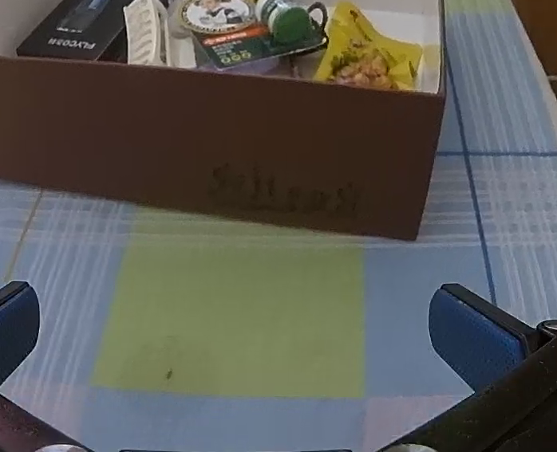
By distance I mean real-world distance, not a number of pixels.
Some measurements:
d(the spot at pixel (136, 90), the spot at pixel (551, 146)): 0.297 metres
depth to the spot at pixel (227, 218): 0.386 metres
the spot at pixel (413, 200) camera depth: 0.336 metres
